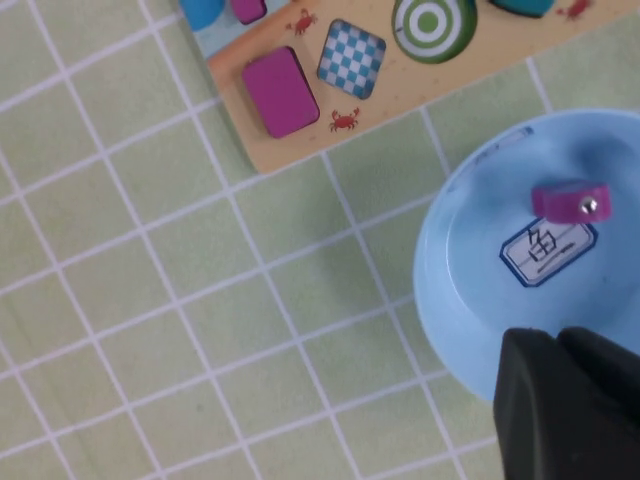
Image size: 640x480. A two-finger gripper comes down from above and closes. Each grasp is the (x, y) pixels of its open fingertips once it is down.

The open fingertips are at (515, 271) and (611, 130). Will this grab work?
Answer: No

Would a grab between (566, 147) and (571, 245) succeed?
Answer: Yes

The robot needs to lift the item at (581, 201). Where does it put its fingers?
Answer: [[559, 154], [564, 240]]

